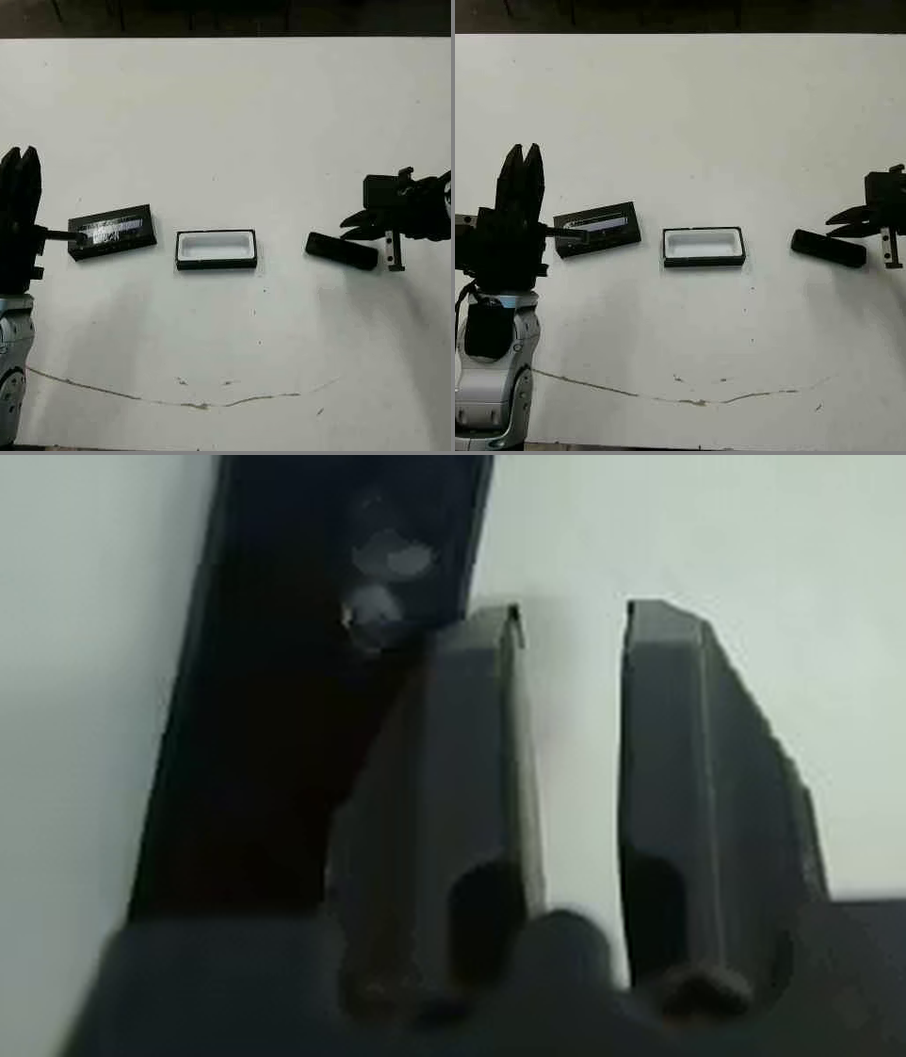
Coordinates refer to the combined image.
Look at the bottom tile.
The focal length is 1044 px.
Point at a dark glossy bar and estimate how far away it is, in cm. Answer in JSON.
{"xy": [333, 530], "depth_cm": 11.5}
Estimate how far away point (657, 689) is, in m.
0.093
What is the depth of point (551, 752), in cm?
13.4
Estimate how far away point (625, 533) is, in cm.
13.6
